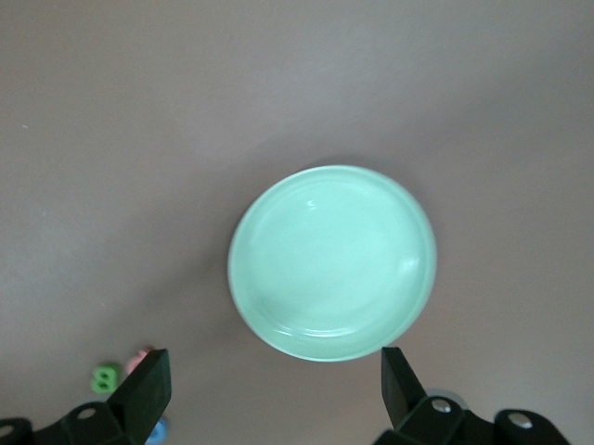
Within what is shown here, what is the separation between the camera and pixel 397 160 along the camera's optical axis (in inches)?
13.94

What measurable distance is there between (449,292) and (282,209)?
20.3 centimetres

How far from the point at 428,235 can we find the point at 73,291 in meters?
0.36

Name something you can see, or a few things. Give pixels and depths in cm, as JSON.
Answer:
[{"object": "mint plate", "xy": [333, 262], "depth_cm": 36.7}]

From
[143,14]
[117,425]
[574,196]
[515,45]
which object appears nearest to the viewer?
[117,425]

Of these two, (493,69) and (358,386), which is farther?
(358,386)

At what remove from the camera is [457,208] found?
368mm

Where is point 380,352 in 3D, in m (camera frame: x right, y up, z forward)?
(0.090, -0.143, 0.396)

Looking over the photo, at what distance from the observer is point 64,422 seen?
0.330 feet

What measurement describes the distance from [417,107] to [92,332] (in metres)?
0.40

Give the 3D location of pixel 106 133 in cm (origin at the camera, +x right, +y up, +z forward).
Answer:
(-17.9, 8.5, 33.1)

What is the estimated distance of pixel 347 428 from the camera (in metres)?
0.41

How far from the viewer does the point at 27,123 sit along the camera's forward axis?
325mm

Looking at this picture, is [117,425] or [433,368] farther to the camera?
[433,368]

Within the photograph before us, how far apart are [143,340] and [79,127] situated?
0.725ft

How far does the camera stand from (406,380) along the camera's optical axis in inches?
4.70

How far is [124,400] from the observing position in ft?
0.37

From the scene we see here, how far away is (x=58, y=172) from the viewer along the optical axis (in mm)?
336
